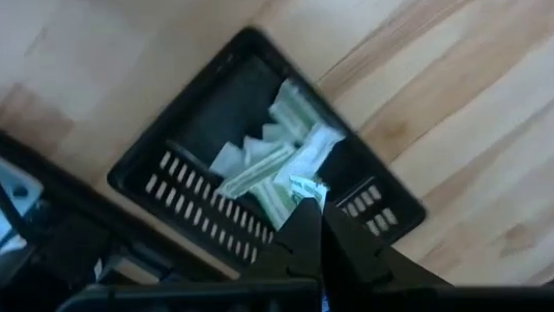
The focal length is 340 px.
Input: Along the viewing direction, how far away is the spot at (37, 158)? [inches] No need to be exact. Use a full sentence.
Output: The estimated depth of the spot at (37, 158) from the camera is 9 inches.
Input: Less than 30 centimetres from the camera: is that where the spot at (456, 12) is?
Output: Yep.
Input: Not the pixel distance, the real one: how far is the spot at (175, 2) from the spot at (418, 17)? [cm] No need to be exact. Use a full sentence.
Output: The distance separating the spot at (175, 2) and the spot at (418, 17) is roughly 14 centimetres.
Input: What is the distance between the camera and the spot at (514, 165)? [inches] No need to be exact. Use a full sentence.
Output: The camera is separated from the spot at (514, 165) by 10 inches.
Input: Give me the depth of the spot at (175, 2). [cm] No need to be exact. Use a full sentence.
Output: The z-distance from the camera to the spot at (175, 2) is 19 centimetres.
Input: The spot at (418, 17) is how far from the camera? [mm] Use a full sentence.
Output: From the viewpoint of this photo, the spot at (418, 17) is 201 millimetres away.
